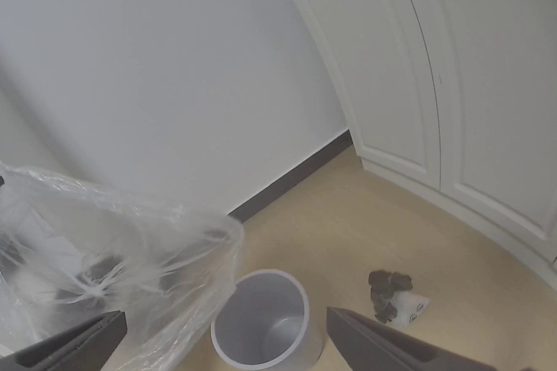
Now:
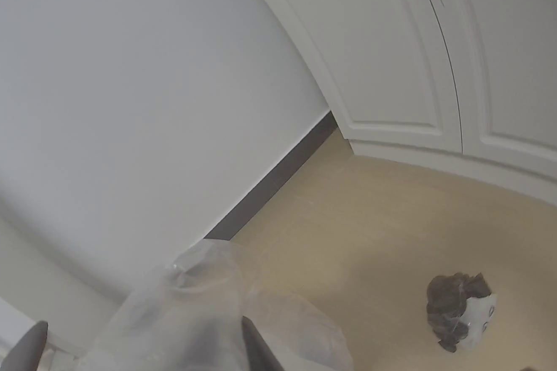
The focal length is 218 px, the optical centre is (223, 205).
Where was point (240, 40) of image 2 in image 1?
[286, 57]
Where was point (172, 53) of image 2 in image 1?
[229, 63]
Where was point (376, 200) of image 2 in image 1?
[367, 210]
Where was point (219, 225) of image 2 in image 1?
[243, 205]
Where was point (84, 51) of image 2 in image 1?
[156, 51]
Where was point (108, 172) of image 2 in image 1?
[165, 152]
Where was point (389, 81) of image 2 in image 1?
[394, 124]
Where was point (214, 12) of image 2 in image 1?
[267, 29]
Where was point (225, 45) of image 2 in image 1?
[273, 60]
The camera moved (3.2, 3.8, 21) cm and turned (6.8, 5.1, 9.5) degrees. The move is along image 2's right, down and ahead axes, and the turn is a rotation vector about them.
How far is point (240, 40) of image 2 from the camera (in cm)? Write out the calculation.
Match in image 1: (286, 57)
Lens distortion: too large to triangulate
Depth by eye ≈ 66.9 cm
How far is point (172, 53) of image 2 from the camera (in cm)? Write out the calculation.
Match in image 1: (229, 63)
Lens distortion: too large to triangulate
Depth by eye ≈ 61.2 cm
